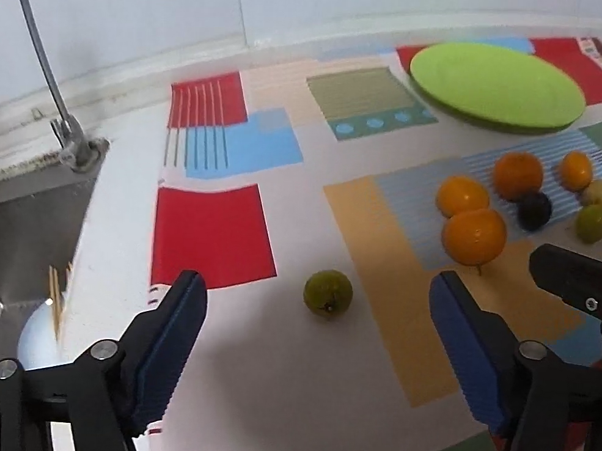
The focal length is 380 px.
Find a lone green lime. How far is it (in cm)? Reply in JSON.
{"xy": [327, 293], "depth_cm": 19.5}
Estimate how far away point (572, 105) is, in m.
0.35
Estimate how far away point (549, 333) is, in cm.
17.8
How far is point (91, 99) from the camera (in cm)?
41.0
